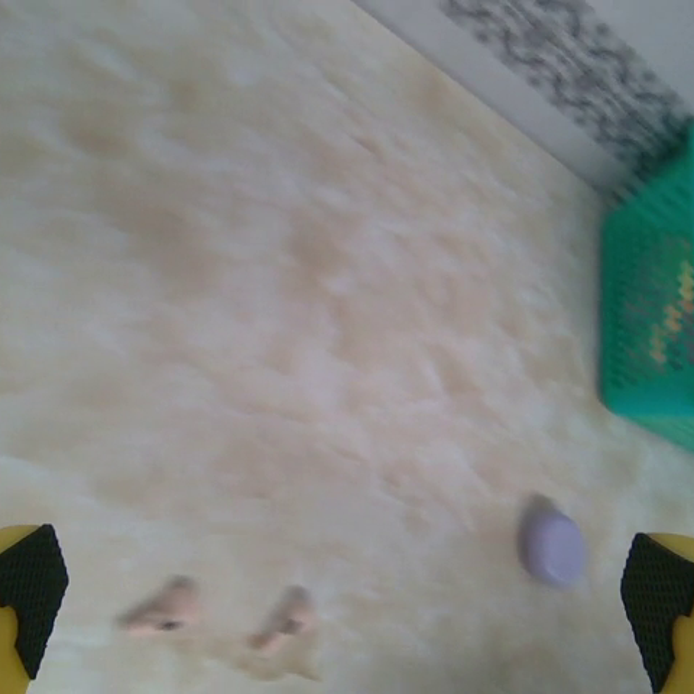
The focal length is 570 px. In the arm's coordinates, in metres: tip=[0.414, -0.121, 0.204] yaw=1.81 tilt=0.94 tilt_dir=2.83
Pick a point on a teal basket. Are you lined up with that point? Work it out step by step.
Teal basket: at (668, 321)
Where the gripper would land if it went straight down: (85, 537)
Error right in the picture ≈ 0.373 m
Error up in the picture ≈ 0.155 m
Picture right, in the arm's axes = (cos(yaw), sin(yaw)) = (cos(1.81), sin(1.81)) = (-0.237, 0.972)
Picture up, in the arm's axes = (-sin(yaw), cos(yaw)) = (-0.972, -0.237)
Move = error right × picture right + error up × picture up = 0.373 × (-0.237, 0.972) + 0.155 × (-0.972, -0.237) = (-0.239, 0.326) m
New position = tip + move = (0.414, -0.121) + (-0.239, 0.326) = (0.175, 0.205) m
Distance to move = √((-0.239)² + 0.326²) = 0.404 m
Lined up (within 0.02 m)? 0.404 ≥ 0.02, so no
